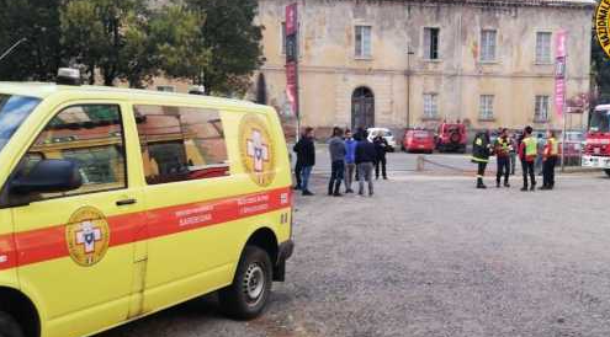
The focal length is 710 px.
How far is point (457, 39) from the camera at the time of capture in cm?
4494

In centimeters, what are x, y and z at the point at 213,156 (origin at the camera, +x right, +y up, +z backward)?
(-74, 9, -573)

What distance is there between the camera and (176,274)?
525cm

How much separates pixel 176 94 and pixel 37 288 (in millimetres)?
2030

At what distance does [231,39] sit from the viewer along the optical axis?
2734 cm

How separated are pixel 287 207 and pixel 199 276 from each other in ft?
5.07

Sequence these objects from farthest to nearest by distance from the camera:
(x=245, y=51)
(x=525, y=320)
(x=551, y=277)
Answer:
(x=245, y=51) > (x=551, y=277) > (x=525, y=320)

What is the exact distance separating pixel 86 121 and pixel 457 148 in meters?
37.2

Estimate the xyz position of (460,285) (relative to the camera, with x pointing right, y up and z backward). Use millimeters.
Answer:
(1671, -1266, -7530)

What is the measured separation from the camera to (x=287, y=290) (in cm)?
745

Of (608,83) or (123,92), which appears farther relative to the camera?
(608,83)

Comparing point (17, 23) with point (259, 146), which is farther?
point (17, 23)

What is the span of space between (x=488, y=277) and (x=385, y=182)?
45.0 feet

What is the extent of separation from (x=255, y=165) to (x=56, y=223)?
7.81 feet

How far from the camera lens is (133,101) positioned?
5014 millimetres

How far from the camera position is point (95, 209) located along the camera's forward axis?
4488 mm

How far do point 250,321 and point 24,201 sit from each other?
2811 mm

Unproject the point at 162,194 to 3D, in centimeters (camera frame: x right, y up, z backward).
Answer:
(-102, -19, -505)

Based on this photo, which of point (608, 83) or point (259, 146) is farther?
point (608, 83)

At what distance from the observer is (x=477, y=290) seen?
7.30 meters

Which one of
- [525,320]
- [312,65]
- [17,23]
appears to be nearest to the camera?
[525,320]

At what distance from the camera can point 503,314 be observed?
6.38 m

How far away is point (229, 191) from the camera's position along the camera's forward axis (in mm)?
5834
